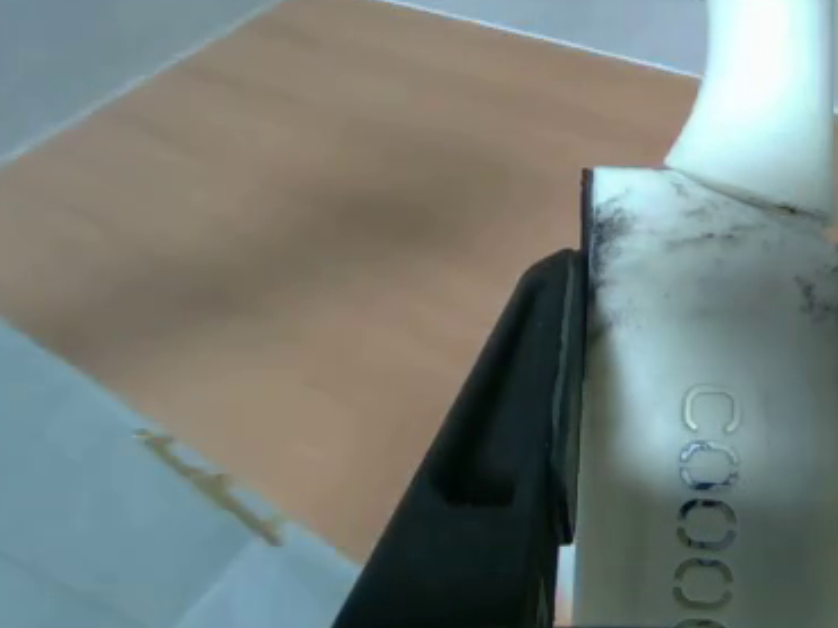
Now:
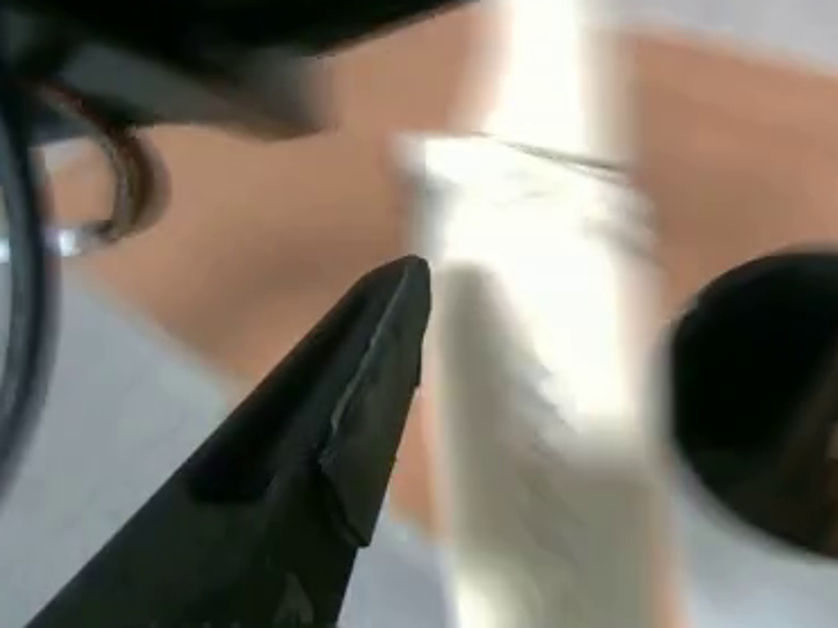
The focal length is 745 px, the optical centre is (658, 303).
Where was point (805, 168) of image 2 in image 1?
hidden
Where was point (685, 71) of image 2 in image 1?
[607, 91]
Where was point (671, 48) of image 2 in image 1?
[594, 68]
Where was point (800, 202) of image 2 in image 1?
hidden
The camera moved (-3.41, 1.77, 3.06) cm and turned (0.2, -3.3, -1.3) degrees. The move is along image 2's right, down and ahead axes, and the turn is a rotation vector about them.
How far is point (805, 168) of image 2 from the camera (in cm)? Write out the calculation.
Match in image 1: hidden, so can't triangulate
Depth by eye ≈ 70.2 cm
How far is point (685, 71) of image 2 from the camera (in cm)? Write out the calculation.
Match in image 1: (607, 91)
Lens distortion: small
With the camera's turn undone = (607, 91) rotated by (-0.2, 3.3, 1.3) degrees = (655, 94)
Disparity in x = 655 − 685 = -30 px
Pixels from centre = 655 − 658 = -3 px
Depth = (focal length × move right − pixels from centre × move ahead) / disparity = (745 × (-3.41) − (-3) × 3.06) / (-30) = (-2540.45 − (-9.18)) / (-30) = -2531.27 / (-30) = 84.4 cm
